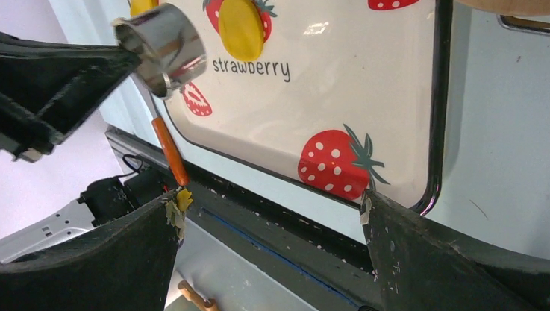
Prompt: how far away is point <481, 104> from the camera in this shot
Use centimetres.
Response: It's about 16.9 cm away.

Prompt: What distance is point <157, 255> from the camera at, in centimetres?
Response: Close to 11.3 cm.

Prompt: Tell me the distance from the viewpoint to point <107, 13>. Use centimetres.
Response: Its depth is about 47.3 cm.

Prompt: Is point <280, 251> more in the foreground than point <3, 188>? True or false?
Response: true

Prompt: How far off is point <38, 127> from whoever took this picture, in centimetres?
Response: Depth: 22.2 cm.

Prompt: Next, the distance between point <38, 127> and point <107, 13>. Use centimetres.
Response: Estimated: 32.7 cm.

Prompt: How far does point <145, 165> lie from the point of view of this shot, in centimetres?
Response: The depth is 66.4 cm.

